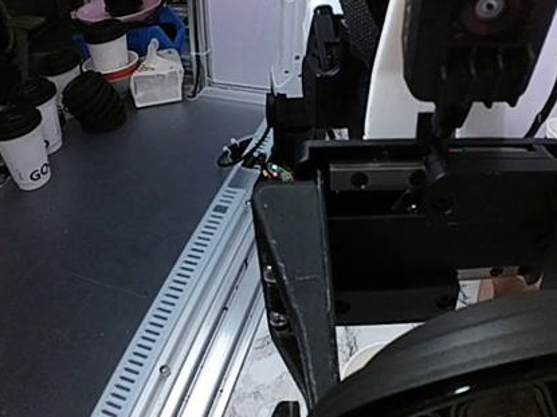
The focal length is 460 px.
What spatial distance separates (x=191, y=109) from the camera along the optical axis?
2.811 feet

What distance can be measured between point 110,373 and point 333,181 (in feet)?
1.33

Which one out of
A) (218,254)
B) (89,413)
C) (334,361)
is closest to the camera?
(334,361)

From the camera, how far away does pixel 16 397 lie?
0.42 metres

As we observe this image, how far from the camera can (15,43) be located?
1.79 metres

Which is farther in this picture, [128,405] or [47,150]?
[47,150]

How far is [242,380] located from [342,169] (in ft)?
1.18

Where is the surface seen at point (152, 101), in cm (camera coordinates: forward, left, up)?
(86.5, 24.8, 20.6)

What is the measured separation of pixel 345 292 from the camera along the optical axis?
162mm

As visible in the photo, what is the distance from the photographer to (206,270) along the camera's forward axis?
0.56m

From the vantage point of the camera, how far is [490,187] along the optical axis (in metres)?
0.14

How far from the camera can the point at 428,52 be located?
111 millimetres

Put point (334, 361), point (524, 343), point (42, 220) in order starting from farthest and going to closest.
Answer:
point (42, 220), point (334, 361), point (524, 343)

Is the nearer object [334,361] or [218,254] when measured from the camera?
[334,361]

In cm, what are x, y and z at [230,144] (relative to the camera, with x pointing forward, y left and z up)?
(76.9, 8.1, 10.7)

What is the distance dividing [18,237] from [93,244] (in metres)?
0.13

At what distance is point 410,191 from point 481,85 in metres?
0.05

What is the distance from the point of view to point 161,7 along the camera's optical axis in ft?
3.28

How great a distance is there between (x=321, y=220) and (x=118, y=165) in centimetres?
66.2

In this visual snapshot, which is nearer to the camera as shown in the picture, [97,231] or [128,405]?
[128,405]

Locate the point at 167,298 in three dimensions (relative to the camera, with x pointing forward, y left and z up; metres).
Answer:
(0.531, 0.132, -0.106)

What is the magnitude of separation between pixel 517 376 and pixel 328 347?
0.164 feet

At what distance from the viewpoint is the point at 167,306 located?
521mm
